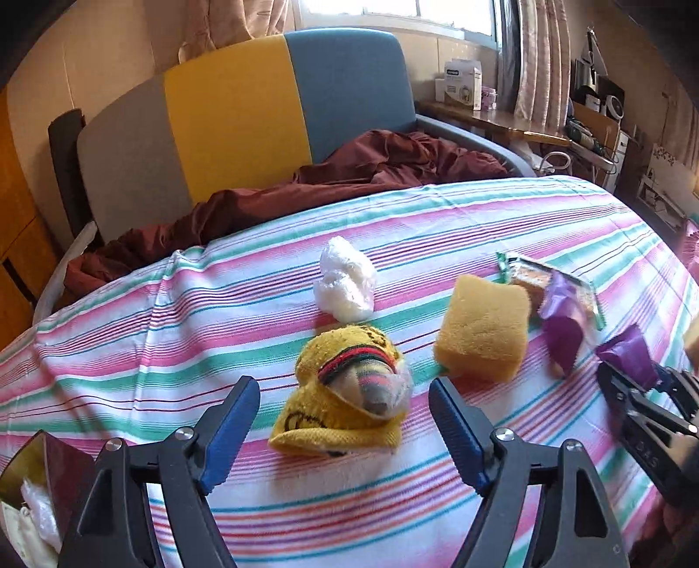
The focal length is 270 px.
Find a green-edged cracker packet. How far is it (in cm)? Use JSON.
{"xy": [533, 275], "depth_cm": 17.9}
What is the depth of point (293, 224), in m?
0.284
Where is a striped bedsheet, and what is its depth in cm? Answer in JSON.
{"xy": [175, 350], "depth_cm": 18.5}
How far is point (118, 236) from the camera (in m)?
0.627
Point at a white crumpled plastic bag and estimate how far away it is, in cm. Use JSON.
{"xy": [345, 284], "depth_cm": 17.3}
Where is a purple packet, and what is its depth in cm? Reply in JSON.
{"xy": [564, 323], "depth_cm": 13.4}
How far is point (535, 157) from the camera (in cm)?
71.3
